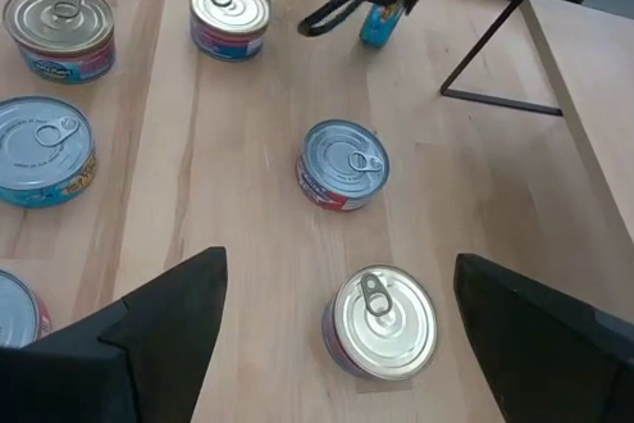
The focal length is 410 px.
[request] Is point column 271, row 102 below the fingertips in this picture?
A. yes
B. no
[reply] B. no
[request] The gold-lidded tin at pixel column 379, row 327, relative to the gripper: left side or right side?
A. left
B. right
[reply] B. right
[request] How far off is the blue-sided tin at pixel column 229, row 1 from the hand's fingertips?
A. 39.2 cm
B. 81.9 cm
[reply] A. 39.2 cm
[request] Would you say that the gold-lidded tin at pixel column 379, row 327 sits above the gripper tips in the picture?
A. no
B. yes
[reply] A. no
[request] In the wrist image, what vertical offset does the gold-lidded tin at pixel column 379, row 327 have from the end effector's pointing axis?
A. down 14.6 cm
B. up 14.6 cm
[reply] A. down 14.6 cm
